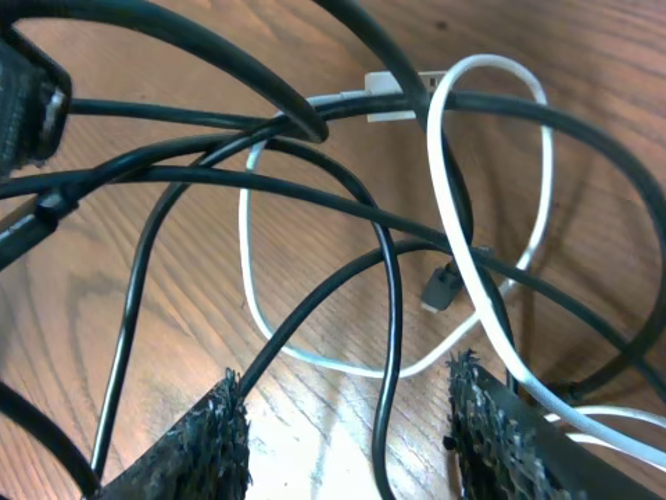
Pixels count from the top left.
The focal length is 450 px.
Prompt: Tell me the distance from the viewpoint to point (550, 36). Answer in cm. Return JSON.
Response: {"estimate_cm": 23.0}

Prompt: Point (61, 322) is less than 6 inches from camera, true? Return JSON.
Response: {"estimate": false}

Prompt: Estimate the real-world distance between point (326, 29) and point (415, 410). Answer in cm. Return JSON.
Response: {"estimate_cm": 23.3}

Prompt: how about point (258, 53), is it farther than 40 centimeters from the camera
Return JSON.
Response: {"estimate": false}

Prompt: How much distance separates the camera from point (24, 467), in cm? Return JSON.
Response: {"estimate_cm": 26.2}

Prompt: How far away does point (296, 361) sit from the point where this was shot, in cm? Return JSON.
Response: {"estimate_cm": 22.3}

